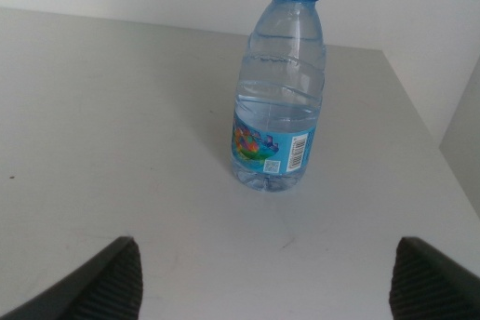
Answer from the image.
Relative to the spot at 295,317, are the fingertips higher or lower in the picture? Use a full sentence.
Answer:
In the picture, the fingertips appear higher than the spot at 295,317.
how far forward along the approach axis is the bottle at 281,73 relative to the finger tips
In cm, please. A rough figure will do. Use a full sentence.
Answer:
The approach-axis offset between the TCP and the bottle at 281,73 is 18 cm.
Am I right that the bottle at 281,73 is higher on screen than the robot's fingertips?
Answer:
Yes.
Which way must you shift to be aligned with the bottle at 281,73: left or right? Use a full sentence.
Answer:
The side of the gripper that the bottle at 281,73 is on is the right.
